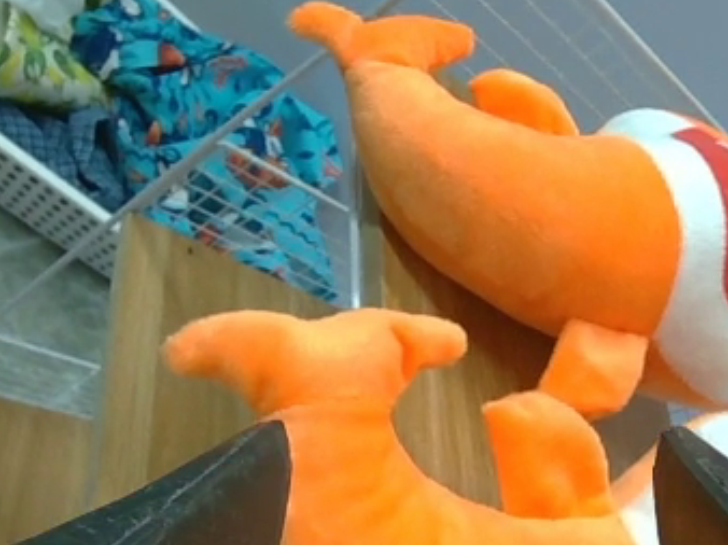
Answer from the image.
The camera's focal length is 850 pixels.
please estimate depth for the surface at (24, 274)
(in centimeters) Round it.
That's 67 centimeters.
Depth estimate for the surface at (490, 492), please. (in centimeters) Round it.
Its depth is about 26 centimeters.
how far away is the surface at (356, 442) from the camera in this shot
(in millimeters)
Somewhere near 172 millimeters.
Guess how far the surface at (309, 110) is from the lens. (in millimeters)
Depth: 802 millimeters.
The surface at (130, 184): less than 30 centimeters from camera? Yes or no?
no
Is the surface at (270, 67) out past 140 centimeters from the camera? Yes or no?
no
